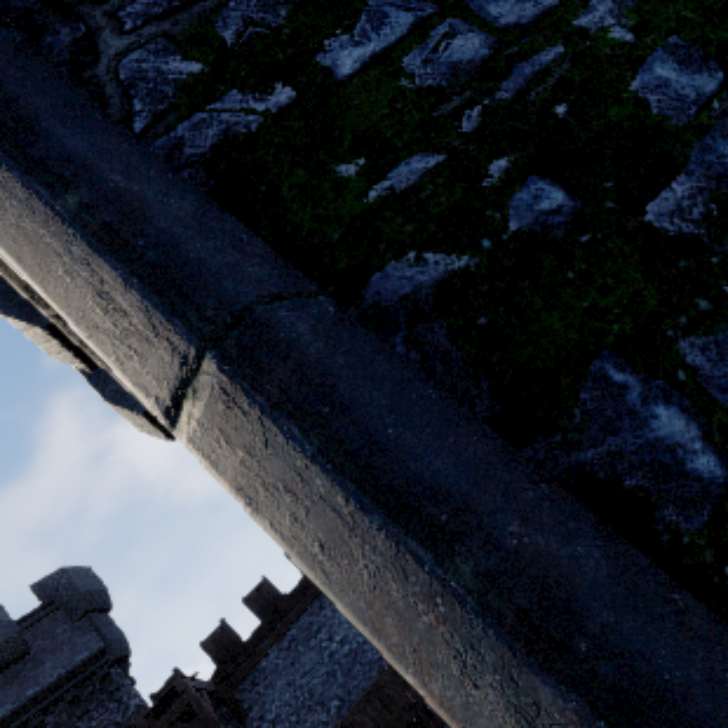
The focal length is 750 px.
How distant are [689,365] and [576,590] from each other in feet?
2.22

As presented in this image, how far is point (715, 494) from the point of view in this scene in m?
1.65

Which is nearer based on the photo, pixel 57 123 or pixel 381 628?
pixel 381 628

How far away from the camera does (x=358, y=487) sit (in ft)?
5.18

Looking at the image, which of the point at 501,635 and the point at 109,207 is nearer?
the point at 501,635

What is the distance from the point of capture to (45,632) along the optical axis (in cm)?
2852

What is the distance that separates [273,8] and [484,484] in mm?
1884

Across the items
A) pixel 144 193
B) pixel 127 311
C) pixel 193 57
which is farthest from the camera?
pixel 193 57

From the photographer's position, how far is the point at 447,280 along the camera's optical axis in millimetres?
2005

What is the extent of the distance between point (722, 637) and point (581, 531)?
32 cm

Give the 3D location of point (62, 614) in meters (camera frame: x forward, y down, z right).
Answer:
(29.01, 7.81, -9.48)

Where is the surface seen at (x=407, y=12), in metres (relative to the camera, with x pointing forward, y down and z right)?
(2.49, -1.23, 0.15)

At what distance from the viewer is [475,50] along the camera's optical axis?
2359 millimetres

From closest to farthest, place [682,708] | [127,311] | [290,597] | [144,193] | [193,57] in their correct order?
[682,708], [127,311], [144,193], [193,57], [290,597]

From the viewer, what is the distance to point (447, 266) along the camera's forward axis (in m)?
2.02

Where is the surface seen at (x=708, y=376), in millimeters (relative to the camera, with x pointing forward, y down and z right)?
(1755, 35, 843)

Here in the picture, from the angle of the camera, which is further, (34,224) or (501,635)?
(34,224)

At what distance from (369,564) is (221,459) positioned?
43 centimetres

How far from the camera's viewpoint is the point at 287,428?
5.43ft

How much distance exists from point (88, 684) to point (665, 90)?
29.5m

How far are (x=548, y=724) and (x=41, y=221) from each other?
5.44 feet

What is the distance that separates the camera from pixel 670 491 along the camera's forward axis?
5.48 feet

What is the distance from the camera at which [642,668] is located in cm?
135
